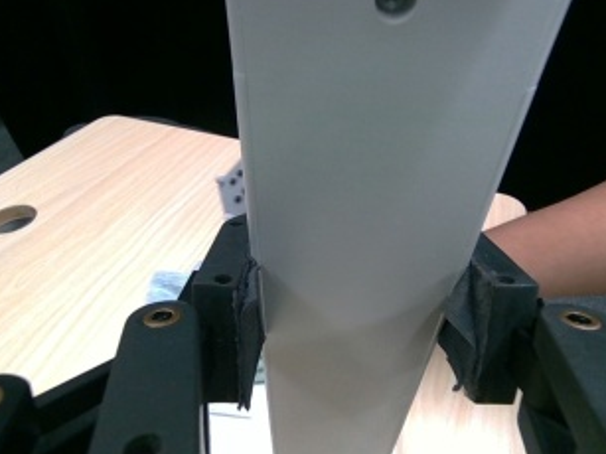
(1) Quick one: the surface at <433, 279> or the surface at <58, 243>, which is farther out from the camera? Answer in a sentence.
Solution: The surface at <58, 243> is deeper.
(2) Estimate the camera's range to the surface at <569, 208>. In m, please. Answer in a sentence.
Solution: It's about 0.274 m away.
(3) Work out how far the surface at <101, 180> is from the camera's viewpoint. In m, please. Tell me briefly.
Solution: About 0.513 m.
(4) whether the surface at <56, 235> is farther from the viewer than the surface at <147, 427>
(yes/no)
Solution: yes
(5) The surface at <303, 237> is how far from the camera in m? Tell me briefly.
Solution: Roughly 0.083 m.
